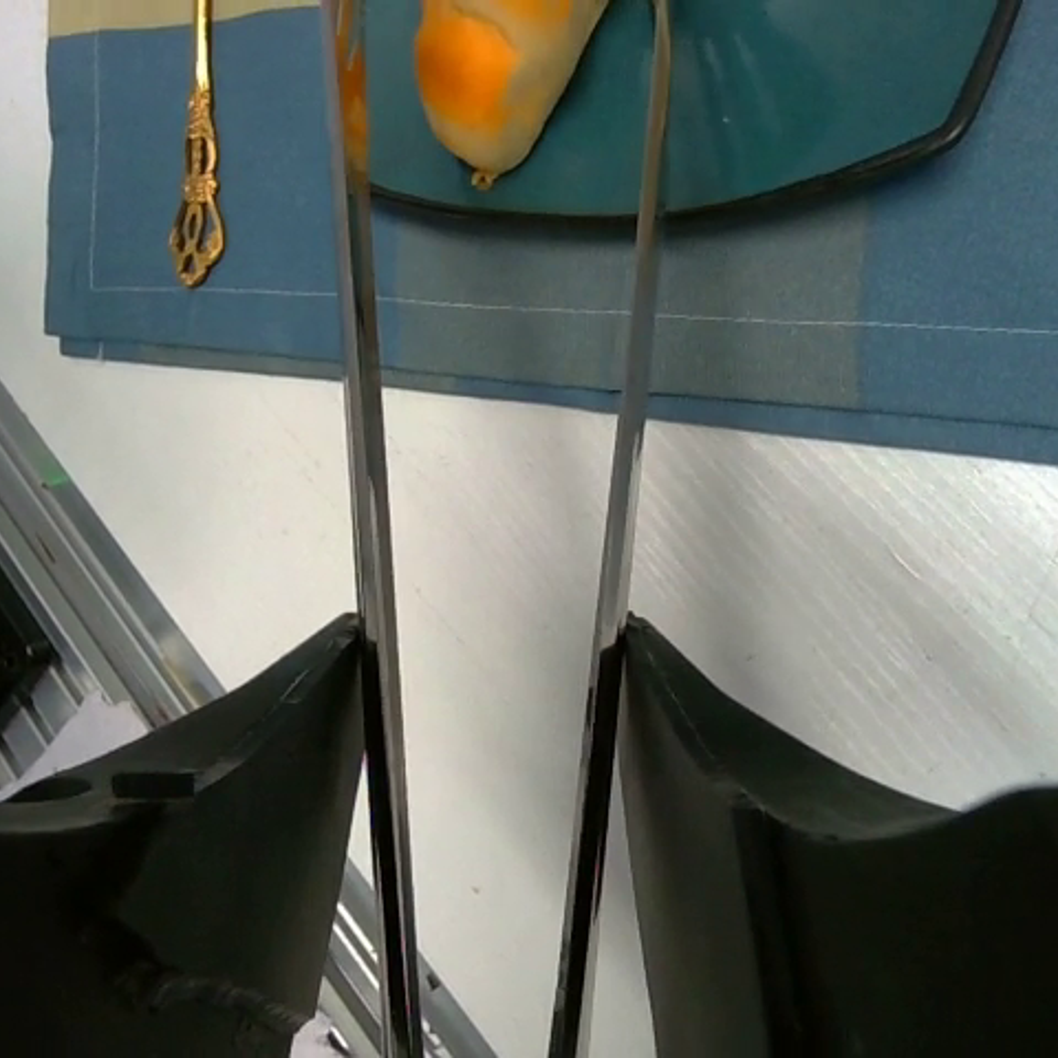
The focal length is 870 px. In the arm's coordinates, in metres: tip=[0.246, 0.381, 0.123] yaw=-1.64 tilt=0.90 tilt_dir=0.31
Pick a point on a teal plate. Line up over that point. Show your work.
Teal plate: at (801, 98)
Where the gripper would land: (669, 576)
Offset right in the image ~ 0.037 m
Offset up in the image ~ 0.117 m
Image right, in the arm's axes = (cos(yaw), sin(yaw)) = (cos(-1.64), sin(-1.64)) = (-0.069, -0.998)
Image up, in the arm's axes = (-sin(yaw), cos(yaw)) = (0.998, -0.069)
Move = offset right * image right + offset up * image up = 0.037 * (-0.069, -0.998) + 0.117 * (0.998, -0.069) = (0.114, -0.045) m
Target = tip + move = (0.246, 0.381) + (0.114, -0.045) = (0.360, 0.336) m
Length of the move = sqrt(0.114**2 + (-0.045)**2) = 0.123 m
Lined up before the move (within 0.02 m)? 0.123 >= 0.02, so no
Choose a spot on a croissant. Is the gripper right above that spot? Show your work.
Croissant: at (497, 60)
Where the gripper would land: (669, 576)
Offset right in the image ~ -0.032 m
Offset up in the image ~ 0.130 m
Image right, in the arm's axes = (cos(yaw), sin(yaw)) = (cos(-1.64), sin(-1.64)) = (-0.069, -0.998)
Image up, in the arm's axes = (-sin(yaw), cos(yaw)) = (0.998, -0.069)
Move = offset right * image right + offset up * image up = -0.032 * (-0.069, -0.998) + 0.130 * (0.998, -0.069) = (0.132, 0.023) m
Target = tip + move = (0.246, 0.381) + (0.132, 0.023) = (0.378, 0.404) m
Length of the move = sqrt(0.132**2 + 0.023**2) = 0.134 m
Lined up (within 0.02 m)? 0.134 >= 0.02, so no
